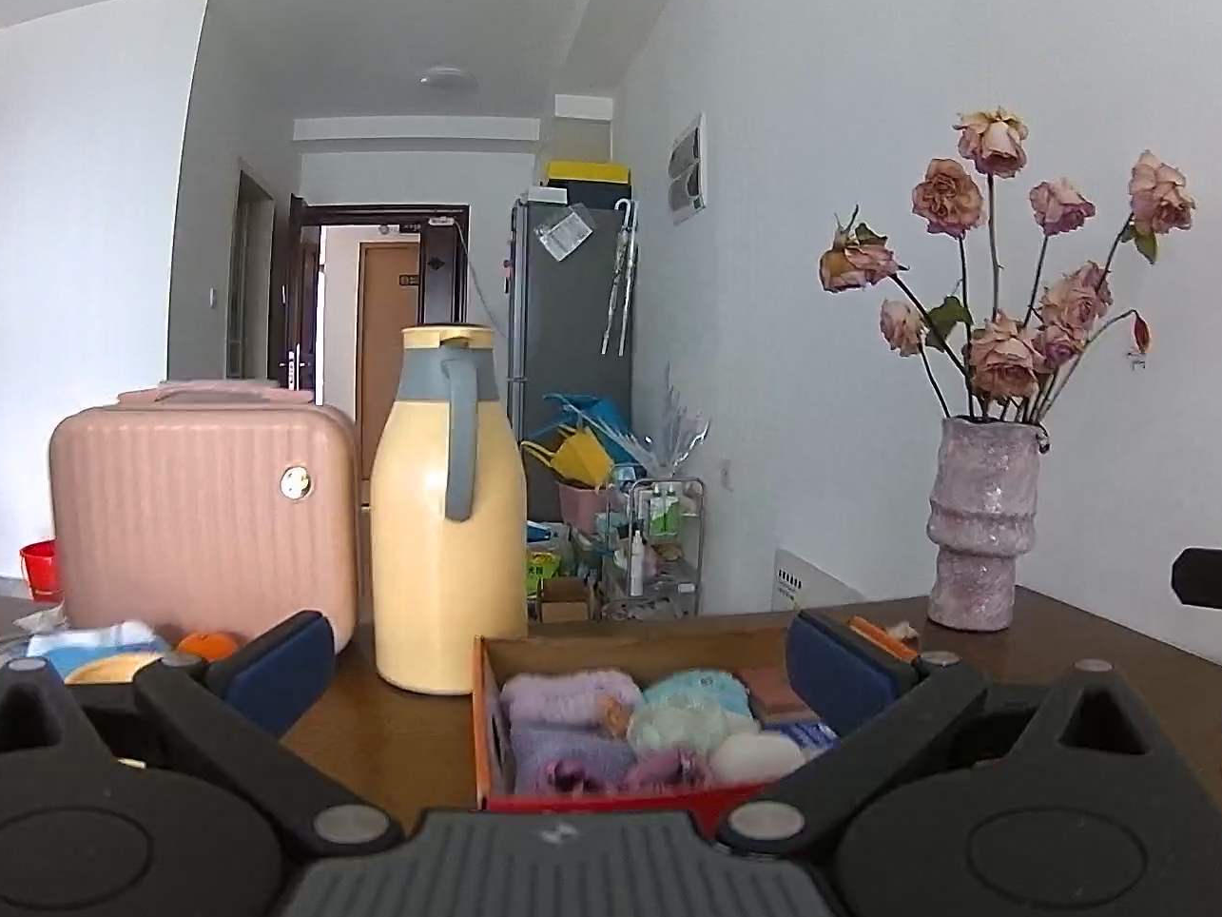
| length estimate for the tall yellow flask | 31 cm. |
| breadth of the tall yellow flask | 13 cm. |
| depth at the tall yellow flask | 56 cm. |
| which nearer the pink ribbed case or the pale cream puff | The pale cream puff. |
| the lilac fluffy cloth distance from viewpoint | 49 cm. |
